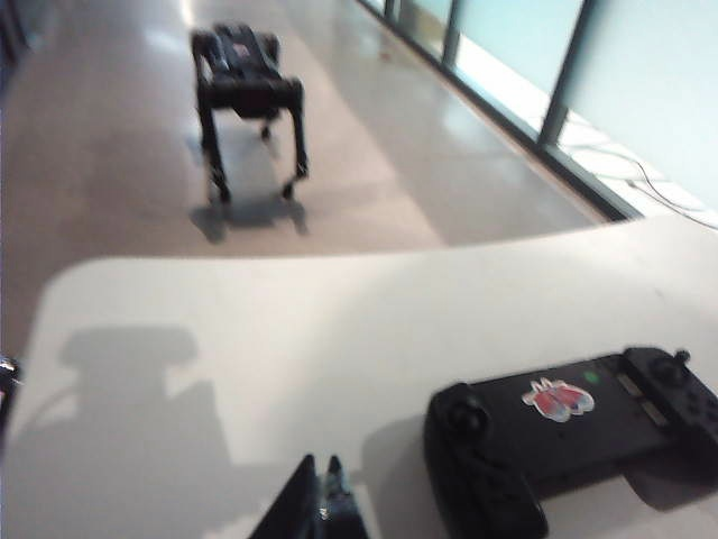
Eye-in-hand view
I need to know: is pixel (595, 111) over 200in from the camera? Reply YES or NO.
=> NO
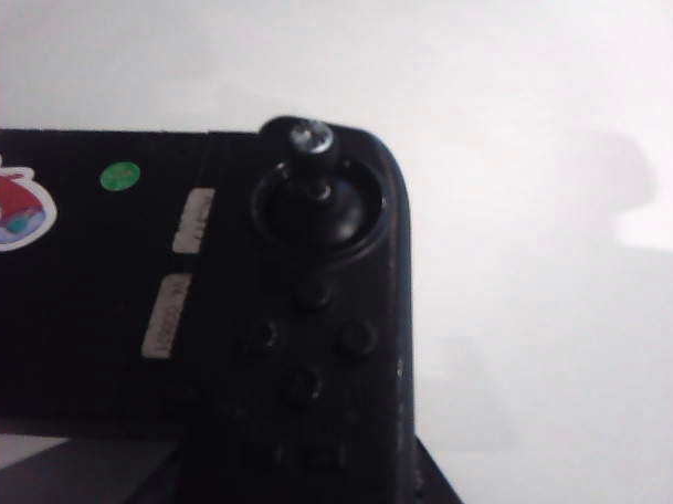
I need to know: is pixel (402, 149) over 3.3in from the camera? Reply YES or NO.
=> YES
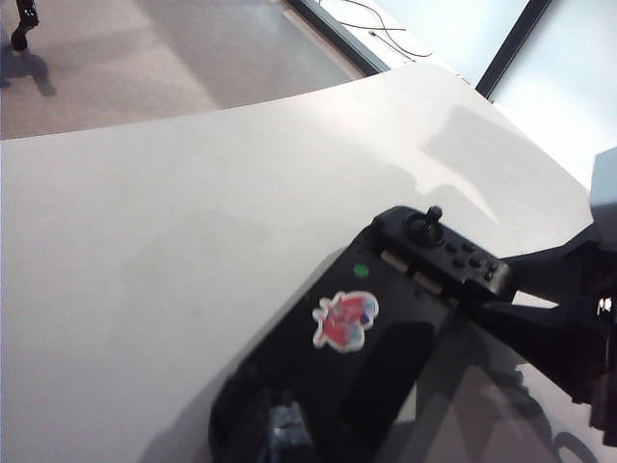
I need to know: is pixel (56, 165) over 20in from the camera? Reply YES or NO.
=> NO
